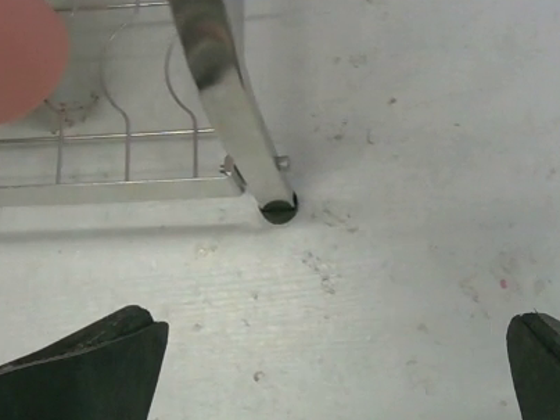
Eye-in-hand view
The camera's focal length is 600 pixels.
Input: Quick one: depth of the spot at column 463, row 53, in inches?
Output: 14.8 inches.
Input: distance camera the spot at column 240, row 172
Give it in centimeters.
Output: 30.7 centimeters.
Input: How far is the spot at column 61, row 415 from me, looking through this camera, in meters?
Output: 0.101 meters.
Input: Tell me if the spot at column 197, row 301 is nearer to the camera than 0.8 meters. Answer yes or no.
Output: Yes.
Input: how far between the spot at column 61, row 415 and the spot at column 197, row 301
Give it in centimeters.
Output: 25.5 centimeters.
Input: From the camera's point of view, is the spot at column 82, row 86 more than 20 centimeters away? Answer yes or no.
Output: Yes.
